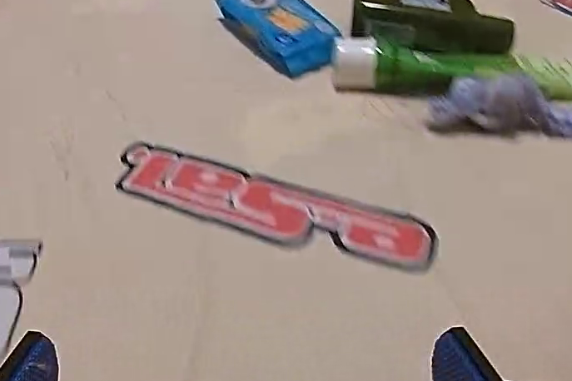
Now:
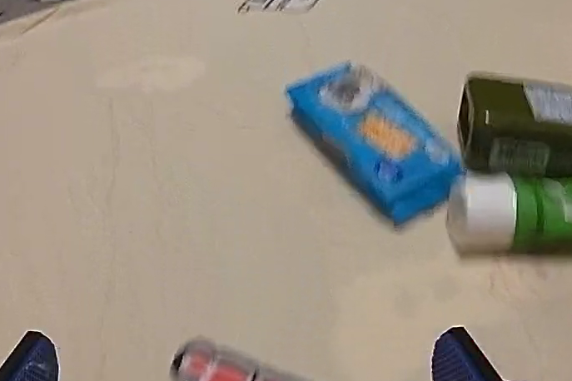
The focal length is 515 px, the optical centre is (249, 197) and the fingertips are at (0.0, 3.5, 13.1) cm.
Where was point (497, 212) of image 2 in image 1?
[361, 56]
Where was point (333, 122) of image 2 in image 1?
[248, 15]
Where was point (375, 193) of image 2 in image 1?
[276, 55]
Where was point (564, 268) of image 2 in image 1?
[422, 101]
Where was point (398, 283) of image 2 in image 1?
[290, 107]
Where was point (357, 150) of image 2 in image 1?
[264, 30]
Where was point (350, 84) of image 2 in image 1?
out of view
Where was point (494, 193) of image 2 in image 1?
[359, 46]
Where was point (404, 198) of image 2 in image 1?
[296, 55]
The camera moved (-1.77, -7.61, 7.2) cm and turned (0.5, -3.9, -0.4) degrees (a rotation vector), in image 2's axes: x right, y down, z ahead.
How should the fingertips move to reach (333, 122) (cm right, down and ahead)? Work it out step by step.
Same point in image 1: (248, 15)
Lens distortion: too large to triangulate
Depth: about 23.5 cm
Right of the camera = (x - centre x) * depth / focal length = (333 - 249) * 23.5 / 515 = 3.8 cm
Down from the camera = (y - centre y) * depth / focal length = (122 - 197) * 23.5 / 515 = -3.4 cm
From the fingertips = (right, down, depth) - fingertips = (3.8, -3.4, 23.5) - (0.0, 3.5, 13.1) = (3.8, -6.9, 10.4) cm
Would the fingertips close on that exact spot? no
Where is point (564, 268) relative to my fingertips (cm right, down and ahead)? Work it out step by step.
Same point in image 1: (422, 101)
Lens distortion: too large to triangulate
Depth: about 17.9 cm
Right of the camera: about 12.8 cm
Down from the camera: about 2.9 cm
From the fingertips = (right, down, depth) - fingertips = (12.8, 2.9, 17.9) - (0.0, 3.5, 13.1) = (12.8, -0.6, 4.8) cm
Would the fingertips close on that exact spot? no
